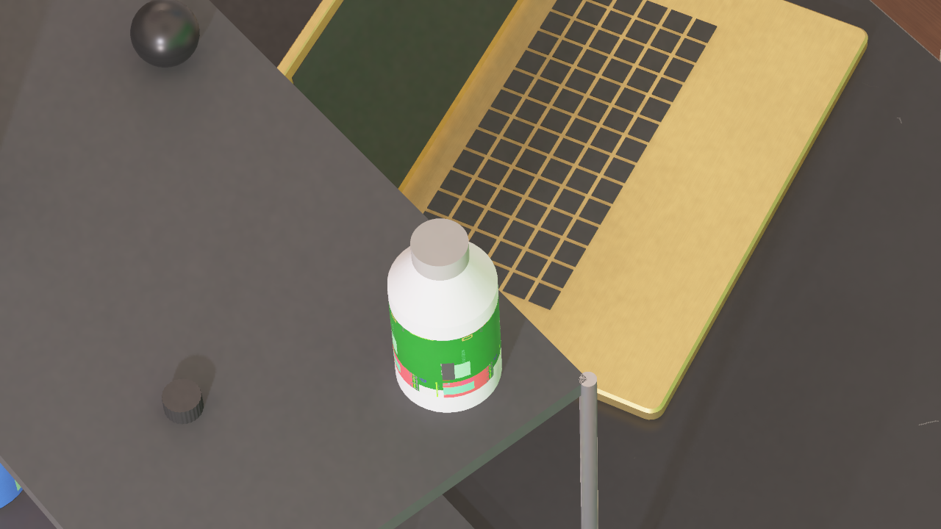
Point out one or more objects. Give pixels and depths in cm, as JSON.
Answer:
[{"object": "ball", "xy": [165, 33], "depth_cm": 192.0}]

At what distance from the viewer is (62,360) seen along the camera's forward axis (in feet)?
6.033

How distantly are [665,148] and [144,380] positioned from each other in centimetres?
57.5

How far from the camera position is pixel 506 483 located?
2.161 meters

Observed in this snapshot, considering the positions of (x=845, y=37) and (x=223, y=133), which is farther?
(x=845, y=37)

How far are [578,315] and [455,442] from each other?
429 millimetres

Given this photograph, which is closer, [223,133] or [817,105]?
[223,133]

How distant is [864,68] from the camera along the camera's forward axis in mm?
2340

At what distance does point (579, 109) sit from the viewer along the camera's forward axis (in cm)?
231.3

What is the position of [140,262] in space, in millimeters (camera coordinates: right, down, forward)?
(-183, -1, 1874)

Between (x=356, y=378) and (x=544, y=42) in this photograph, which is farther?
(x=544, y=42)

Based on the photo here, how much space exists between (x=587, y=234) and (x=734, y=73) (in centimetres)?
16.9

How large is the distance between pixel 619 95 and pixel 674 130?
48mm

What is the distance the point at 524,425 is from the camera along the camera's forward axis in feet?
5.927

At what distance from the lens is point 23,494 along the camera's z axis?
2.155m

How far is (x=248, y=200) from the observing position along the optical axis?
1.895 metres

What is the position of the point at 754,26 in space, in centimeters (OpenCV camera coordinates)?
(19.8, -16.5, 234.9)

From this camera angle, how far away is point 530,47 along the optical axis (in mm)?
2344
